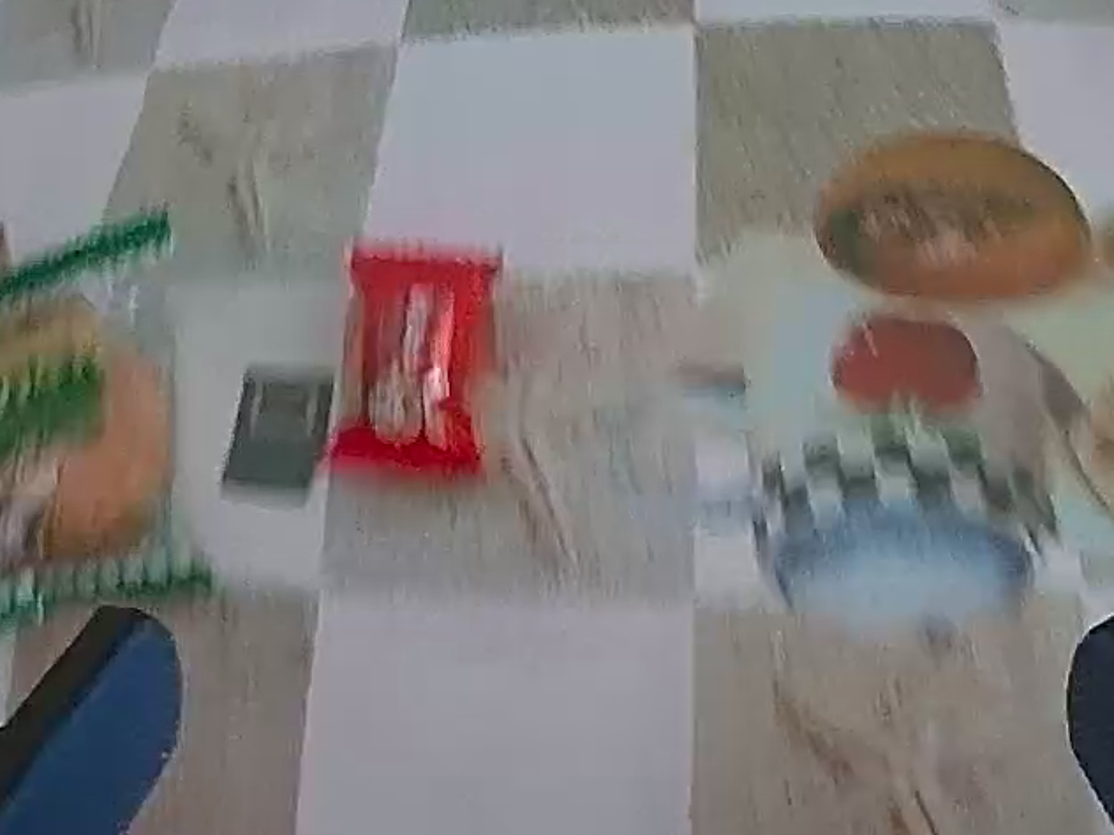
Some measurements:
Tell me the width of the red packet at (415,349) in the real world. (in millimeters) 26 millimeters
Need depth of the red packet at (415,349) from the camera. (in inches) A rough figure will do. 7 inches
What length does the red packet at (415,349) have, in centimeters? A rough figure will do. 4 centimeters
